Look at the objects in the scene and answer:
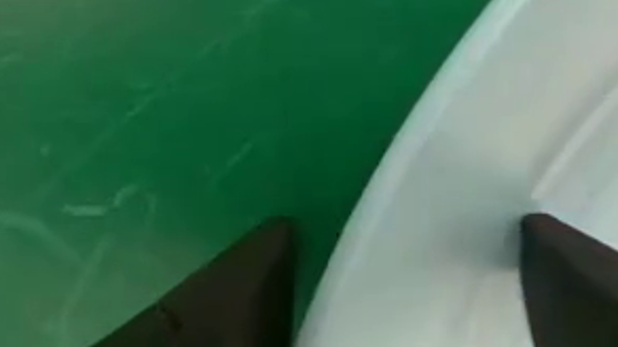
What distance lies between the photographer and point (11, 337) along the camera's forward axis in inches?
4.64

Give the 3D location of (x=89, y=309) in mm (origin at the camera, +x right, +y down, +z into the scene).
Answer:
(-36, 22, 117)

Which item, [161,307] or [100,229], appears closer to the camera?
[161,307]

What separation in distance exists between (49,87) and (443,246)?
62mm

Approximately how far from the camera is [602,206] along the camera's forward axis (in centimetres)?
10.2

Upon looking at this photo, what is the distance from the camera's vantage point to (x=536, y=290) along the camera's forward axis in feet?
0.323

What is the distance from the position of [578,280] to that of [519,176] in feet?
0.063

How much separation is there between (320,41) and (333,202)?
1.01 inches

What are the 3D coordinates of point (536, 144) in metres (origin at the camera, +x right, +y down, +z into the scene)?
(0.033, -0.004, 0.098)

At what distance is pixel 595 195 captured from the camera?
0.102m

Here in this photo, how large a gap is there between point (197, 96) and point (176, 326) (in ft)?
0.142

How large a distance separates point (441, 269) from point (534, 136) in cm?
2.3

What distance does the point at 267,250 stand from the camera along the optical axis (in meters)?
0.091

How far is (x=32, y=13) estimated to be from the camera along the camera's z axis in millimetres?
100

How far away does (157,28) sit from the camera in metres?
0.101

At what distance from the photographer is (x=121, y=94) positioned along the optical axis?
104 millimetres

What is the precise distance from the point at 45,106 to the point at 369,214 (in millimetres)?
51

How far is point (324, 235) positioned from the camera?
4.41 inches

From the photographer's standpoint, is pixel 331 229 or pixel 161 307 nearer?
pixel 161 307

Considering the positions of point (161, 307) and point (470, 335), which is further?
point (470, 335)

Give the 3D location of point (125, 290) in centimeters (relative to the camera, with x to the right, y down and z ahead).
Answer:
(-2.9, 1.9, 11.5)
